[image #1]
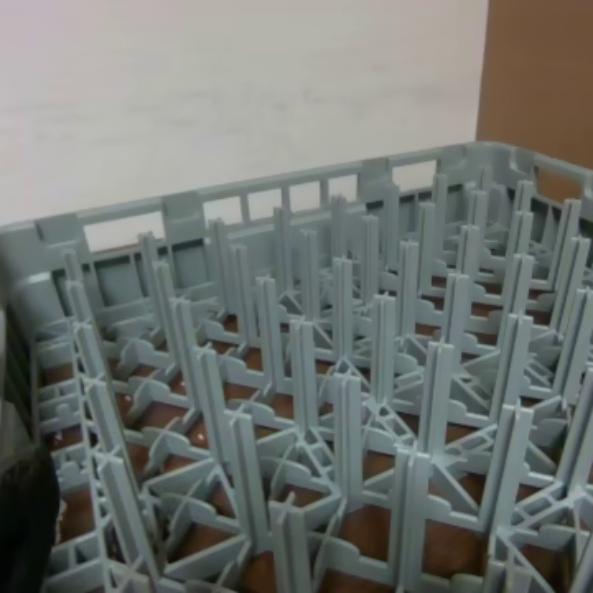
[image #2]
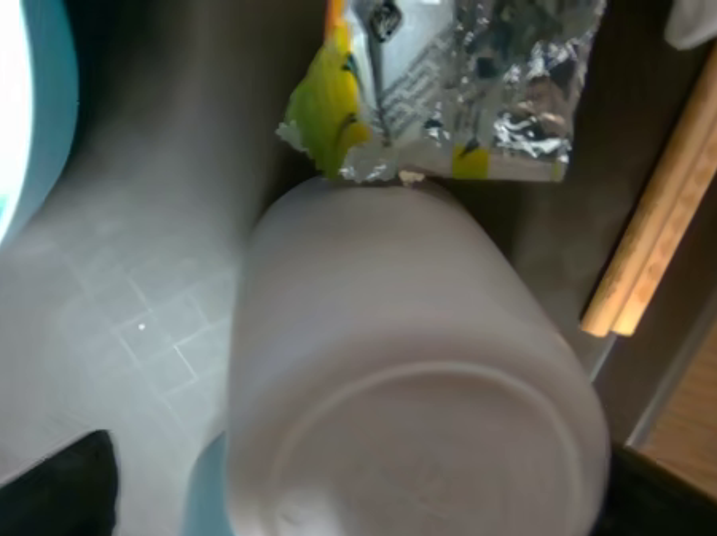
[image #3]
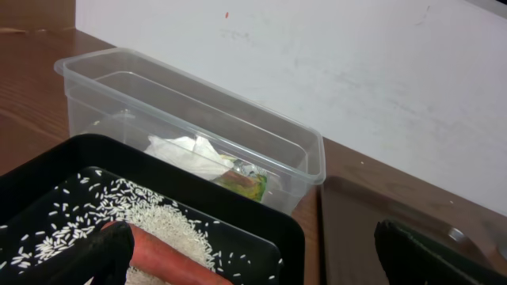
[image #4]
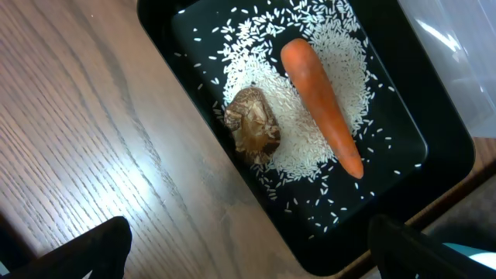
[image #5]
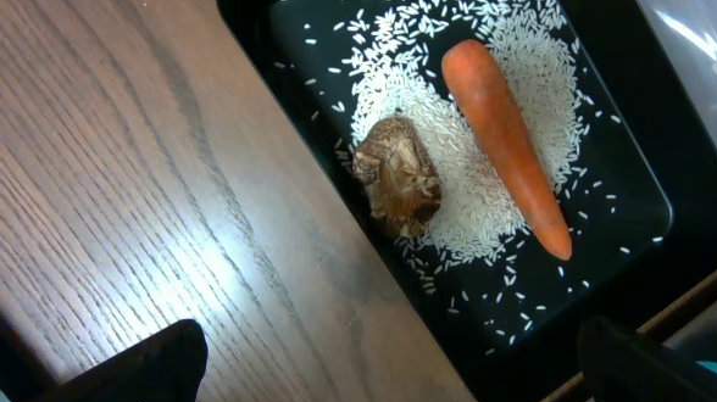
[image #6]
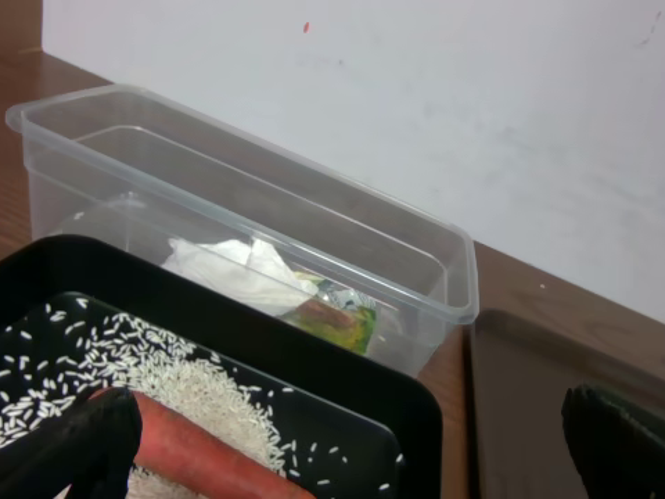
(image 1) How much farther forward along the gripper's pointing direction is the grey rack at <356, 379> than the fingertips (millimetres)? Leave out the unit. 135
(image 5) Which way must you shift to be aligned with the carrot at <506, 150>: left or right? right
